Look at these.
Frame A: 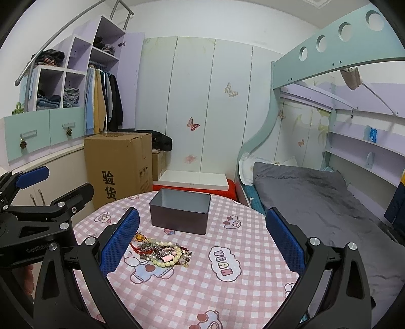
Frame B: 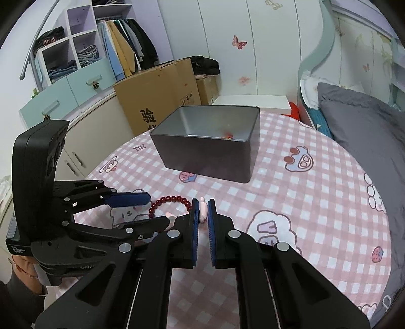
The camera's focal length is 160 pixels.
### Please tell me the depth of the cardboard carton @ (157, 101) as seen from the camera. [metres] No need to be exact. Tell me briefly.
0.8 m.

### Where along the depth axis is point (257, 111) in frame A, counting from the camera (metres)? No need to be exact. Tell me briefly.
1.4 m.

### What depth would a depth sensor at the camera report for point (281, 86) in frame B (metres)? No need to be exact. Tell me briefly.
It's roughly 1.1 m from the lens.

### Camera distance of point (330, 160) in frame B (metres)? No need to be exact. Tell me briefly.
Depth: 0.2 m.

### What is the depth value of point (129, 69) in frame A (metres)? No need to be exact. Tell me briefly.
Looks like 1.3 m.

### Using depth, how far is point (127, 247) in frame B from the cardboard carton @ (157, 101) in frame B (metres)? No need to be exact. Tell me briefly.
That's roughly 0.9 m.

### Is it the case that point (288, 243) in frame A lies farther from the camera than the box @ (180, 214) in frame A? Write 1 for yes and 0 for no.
0

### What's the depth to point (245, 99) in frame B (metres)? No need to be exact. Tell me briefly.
The depth is 1.2 m.

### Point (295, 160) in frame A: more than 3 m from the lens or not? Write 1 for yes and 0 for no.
0

